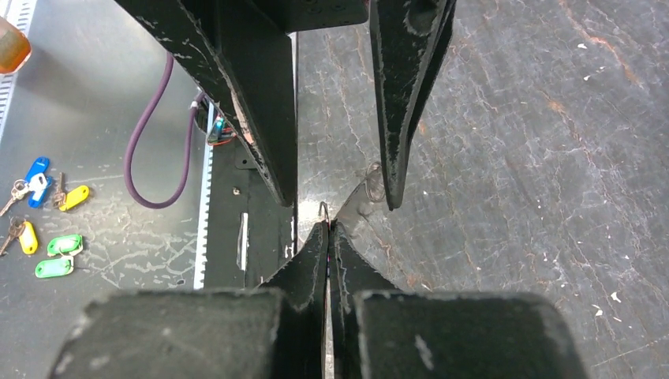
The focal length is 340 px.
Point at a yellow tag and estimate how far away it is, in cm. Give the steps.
Pixel: (26, 238)
Opposite edges: (23, 224), (32, 254)
Span in pixels = √((32 - 23)² + (254 - 224)²) = 31 px
True span ≈ 4.4 cm
Distance = focal length · true span / span in pixels = 340 · 4.4 / 31 = 48.3 cm
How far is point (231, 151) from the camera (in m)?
0.46
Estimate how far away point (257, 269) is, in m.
0.42
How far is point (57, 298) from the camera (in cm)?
44.1
